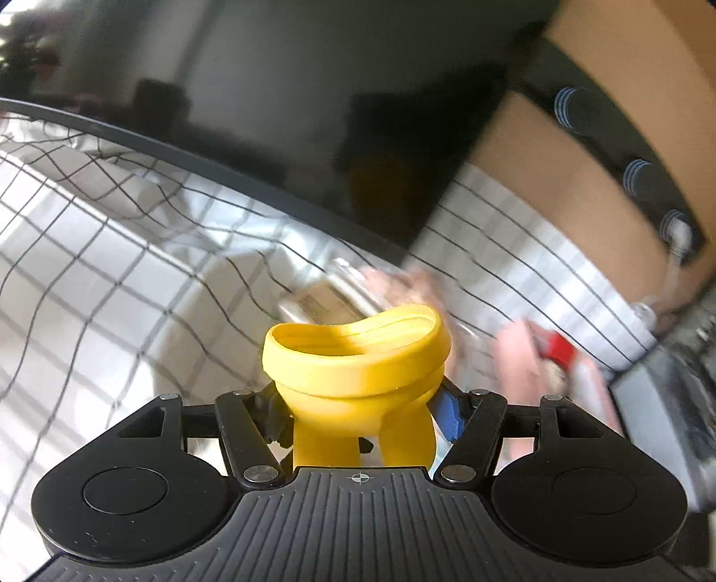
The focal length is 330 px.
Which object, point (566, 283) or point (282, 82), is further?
point (566, 283)

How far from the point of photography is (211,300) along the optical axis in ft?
0.793

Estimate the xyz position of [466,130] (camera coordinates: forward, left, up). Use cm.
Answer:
(23.3, -8.2, 13.0)

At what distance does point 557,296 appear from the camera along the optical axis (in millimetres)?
431

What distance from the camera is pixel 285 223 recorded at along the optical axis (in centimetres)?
33.8

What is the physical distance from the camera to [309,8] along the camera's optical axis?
0.599 ft

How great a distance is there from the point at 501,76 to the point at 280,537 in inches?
11.49

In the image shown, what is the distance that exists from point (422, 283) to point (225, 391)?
21.8 centimetres

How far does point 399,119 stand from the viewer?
0.766 ft

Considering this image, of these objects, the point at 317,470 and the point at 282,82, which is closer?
the point at 317,470

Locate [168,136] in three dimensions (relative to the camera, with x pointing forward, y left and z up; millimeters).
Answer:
(240, 173, 143)

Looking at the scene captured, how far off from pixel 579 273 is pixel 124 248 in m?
0.537

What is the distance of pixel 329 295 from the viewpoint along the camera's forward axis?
0.318m

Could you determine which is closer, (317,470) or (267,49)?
(317,470)

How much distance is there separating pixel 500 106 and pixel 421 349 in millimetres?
222

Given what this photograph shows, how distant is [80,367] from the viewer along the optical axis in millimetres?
158

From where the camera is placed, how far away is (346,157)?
25.4cm

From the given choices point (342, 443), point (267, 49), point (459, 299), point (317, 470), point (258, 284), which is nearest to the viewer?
point (317, 470)

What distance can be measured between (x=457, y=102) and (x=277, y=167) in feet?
0.508

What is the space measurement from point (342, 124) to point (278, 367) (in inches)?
8.10

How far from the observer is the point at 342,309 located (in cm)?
31.3

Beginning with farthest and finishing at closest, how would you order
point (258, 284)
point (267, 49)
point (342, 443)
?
1. point (258, 284)
2. point (267, 49)
3. point (342, 443)

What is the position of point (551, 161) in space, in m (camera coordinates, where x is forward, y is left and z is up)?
(0.357, -0.244, 0.172)
